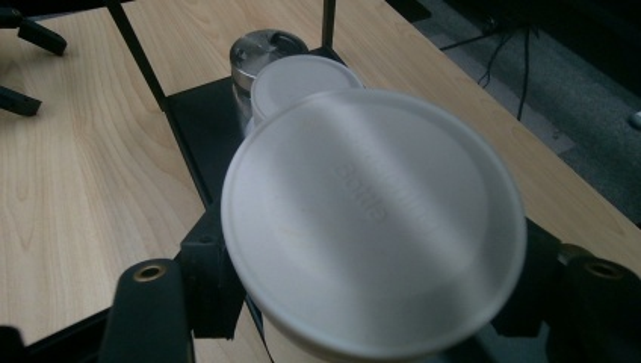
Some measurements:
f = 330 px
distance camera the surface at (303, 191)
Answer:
7.5 cm.
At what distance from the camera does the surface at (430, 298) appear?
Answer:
6.1 cm.
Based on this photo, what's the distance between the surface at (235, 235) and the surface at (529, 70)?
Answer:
200.5 cm.
